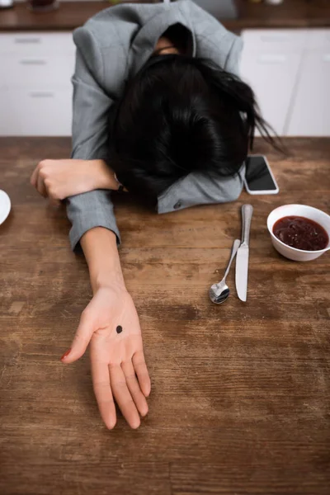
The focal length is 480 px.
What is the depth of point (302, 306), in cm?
81.9
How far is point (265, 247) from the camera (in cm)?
90.7
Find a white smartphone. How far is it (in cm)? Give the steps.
Position in the image: (259, 176)
Edge pixels: (251, 155), (266, 193)
Apparent size = √((266 - 251)² + (193 - 155)²) = 41 px
Physical size ≈ 8.8 cm
Depth = focal length × physical size / apparent size = 480 × 8.8 / 41 = 103.0 cm
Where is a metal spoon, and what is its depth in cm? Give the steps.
Position in the image: (222, 286)
Edge pixels: (215, 304), (238, 239)
Apparent size = √((238 - 215)² + (304 - 239)²) = 69 px
Physical size ≈ 11.6 cm
Depth = focal length × physical size / apparent size = 480 × 11.6 / 69 = 80.7 cm
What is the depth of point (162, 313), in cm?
80.7
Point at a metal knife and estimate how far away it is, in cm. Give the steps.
Position in the image: (243, 253)
Edge pixels: (241, 300), (247, 205)
Apparent size = √((247 - 241)² + (300 - 205)²) = 95 px
Physical size ≈ 17.3 cm
Depth = focal length × physical size / apparent size = 480 × 17.3 / 95 = 87.4 cm
